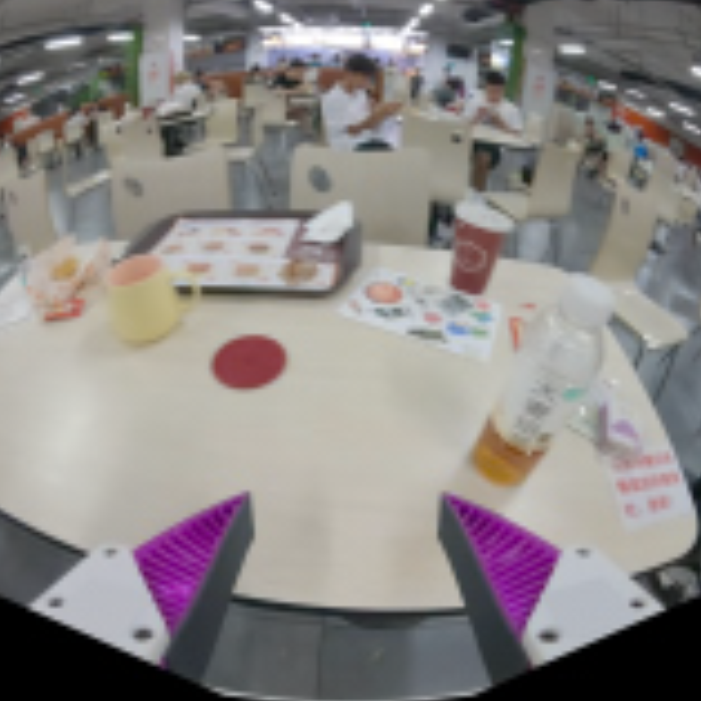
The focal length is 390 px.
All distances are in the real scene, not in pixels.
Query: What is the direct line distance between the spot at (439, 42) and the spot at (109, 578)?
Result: I'd say 8.66 meters.
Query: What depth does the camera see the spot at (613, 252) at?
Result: About 1.25 meters from the camera.
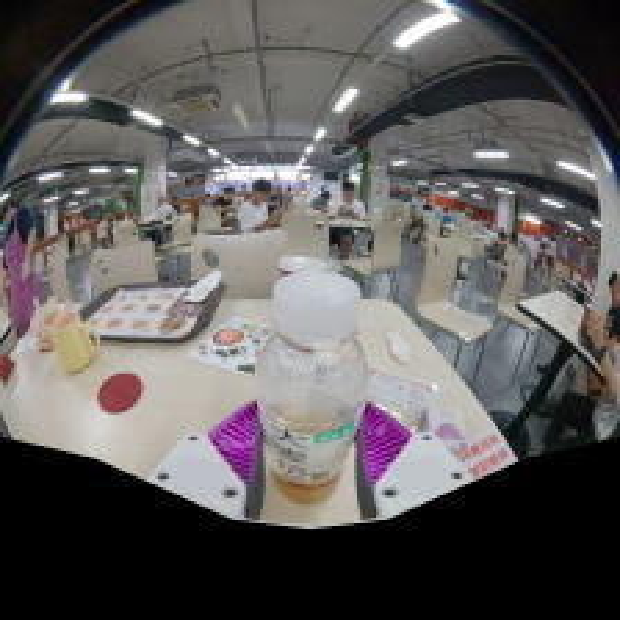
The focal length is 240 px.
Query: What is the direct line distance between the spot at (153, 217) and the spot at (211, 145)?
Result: I'd say 5.26 meters.
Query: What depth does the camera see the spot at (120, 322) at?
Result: About 0.43 meters from the camera.
